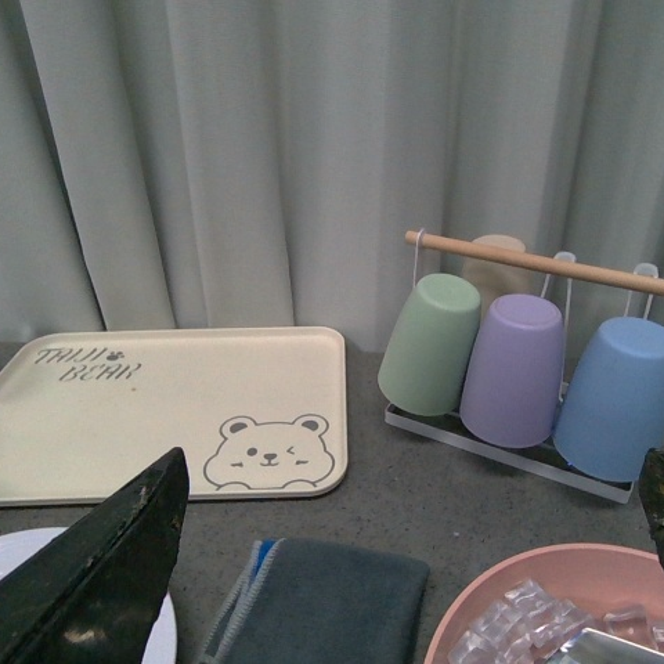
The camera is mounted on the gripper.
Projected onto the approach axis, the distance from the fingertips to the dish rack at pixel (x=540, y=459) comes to 286 mm.
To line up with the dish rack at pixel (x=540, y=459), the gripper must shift right.
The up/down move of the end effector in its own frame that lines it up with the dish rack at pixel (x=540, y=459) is 261 mm down.
